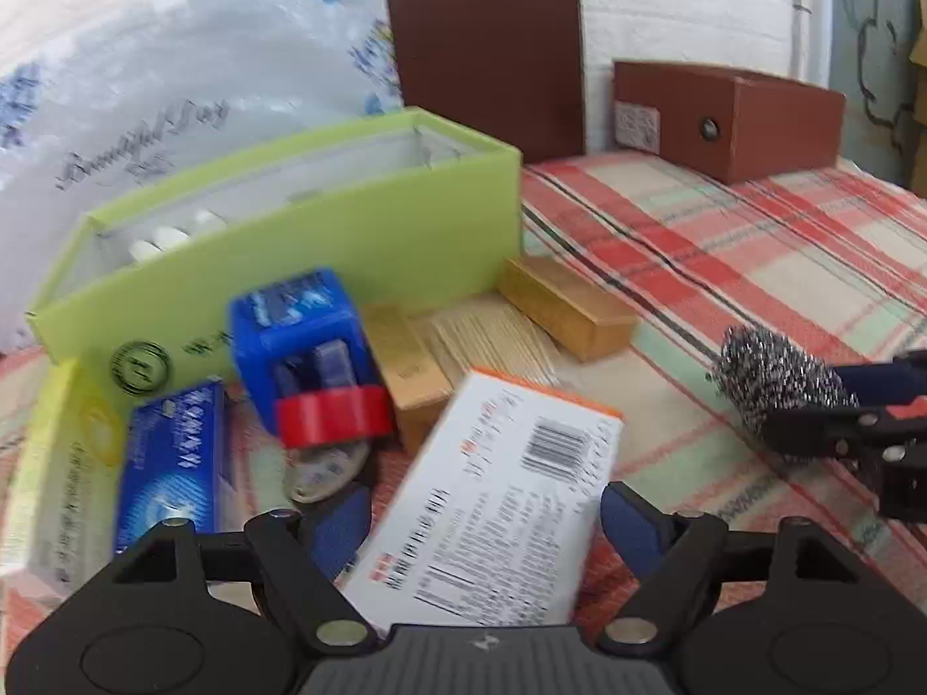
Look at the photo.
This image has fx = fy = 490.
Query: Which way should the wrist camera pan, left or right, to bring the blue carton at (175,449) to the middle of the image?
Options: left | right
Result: left
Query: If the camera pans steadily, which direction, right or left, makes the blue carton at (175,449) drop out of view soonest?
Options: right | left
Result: right
